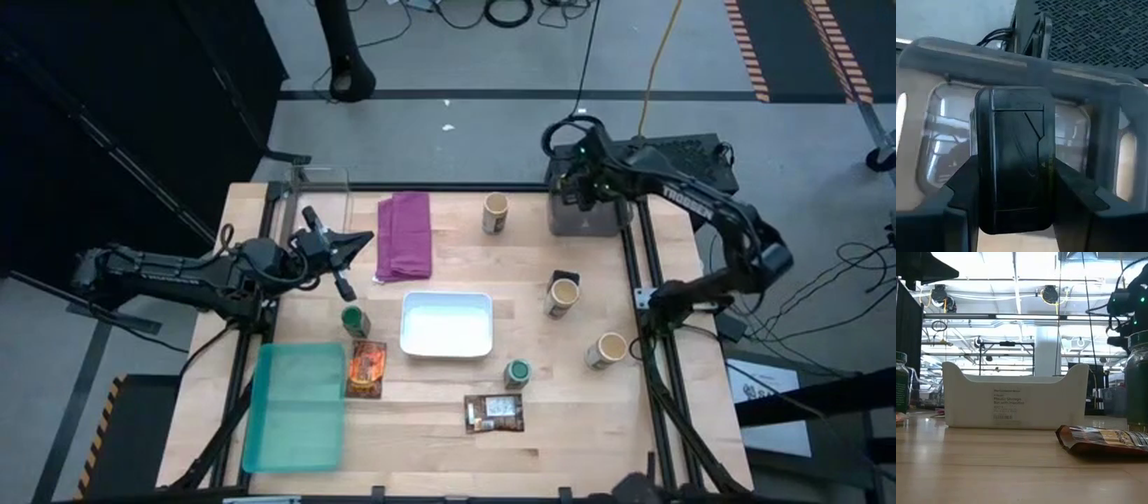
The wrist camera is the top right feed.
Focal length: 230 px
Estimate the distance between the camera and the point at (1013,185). Somewhere near 3.4 inches.
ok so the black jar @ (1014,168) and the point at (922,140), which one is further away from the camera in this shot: The point at (922,140), by depth.
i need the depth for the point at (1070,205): About 2.9 inches from the camera.
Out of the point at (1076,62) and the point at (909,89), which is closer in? The nearer one is the point at (909,89).
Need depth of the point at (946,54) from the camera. That's 6.2 inches.
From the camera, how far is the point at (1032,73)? Estimated at 7.0 inches.
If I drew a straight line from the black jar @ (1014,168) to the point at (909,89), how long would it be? About 5.3 inches, straight-line.
